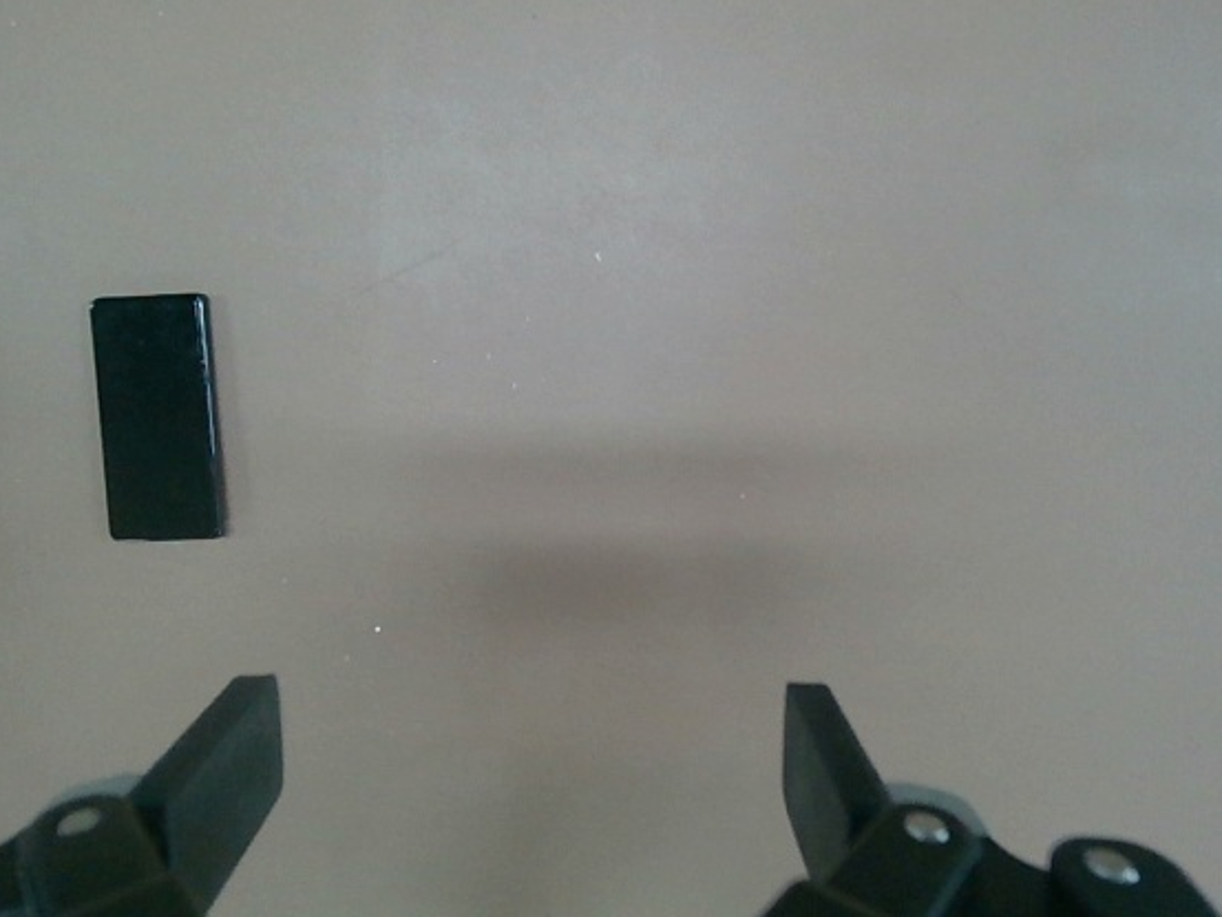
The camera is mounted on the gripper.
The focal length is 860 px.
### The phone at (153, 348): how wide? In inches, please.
roughly 3.0 in

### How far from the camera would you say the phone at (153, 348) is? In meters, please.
Maybe 0.536 m.

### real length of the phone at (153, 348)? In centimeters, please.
Estimated 15.6 cm.

